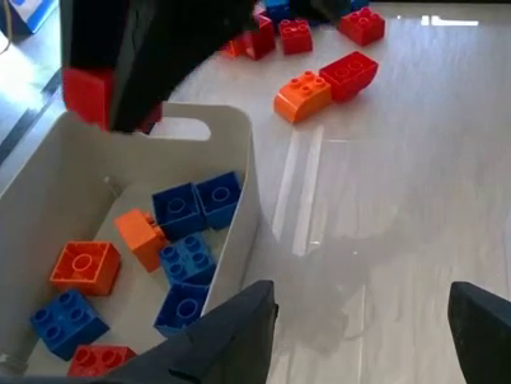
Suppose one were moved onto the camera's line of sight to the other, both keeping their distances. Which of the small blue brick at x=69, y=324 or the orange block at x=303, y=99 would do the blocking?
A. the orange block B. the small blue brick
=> B.
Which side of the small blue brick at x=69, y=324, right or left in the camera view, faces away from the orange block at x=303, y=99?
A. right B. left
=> B.
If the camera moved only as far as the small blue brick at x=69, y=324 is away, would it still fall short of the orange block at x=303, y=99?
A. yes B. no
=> A.
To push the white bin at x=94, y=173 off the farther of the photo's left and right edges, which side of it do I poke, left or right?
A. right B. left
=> B.
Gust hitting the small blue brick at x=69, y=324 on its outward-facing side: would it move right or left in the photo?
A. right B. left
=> A.
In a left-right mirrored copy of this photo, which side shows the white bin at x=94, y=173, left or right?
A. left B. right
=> B.
